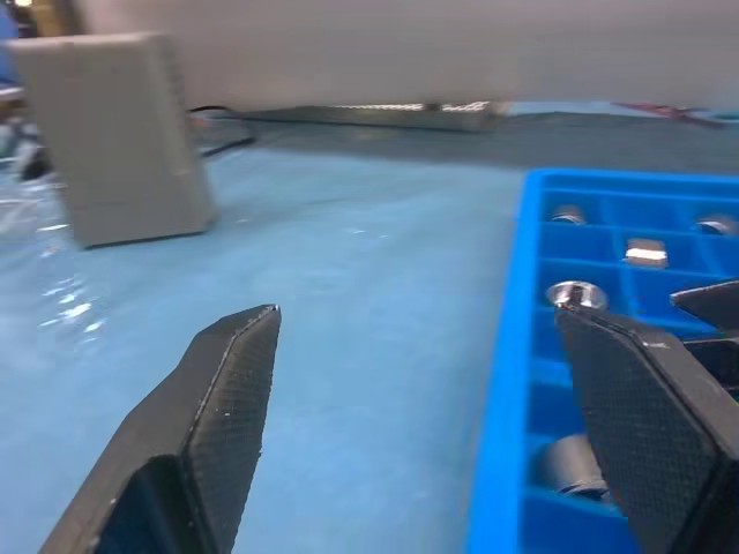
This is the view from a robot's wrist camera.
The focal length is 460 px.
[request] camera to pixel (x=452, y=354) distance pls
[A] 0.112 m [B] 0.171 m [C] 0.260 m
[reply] C
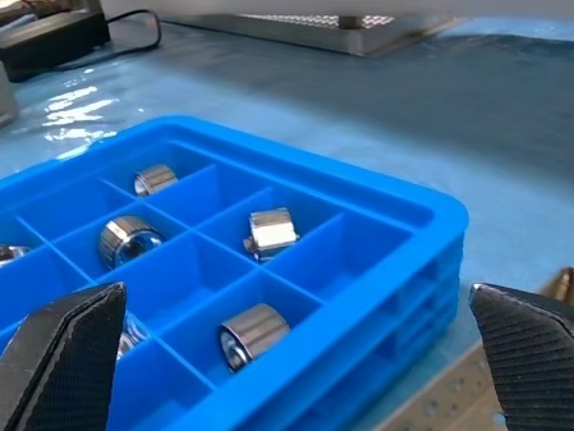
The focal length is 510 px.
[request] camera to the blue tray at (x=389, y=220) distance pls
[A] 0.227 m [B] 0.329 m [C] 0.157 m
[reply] A
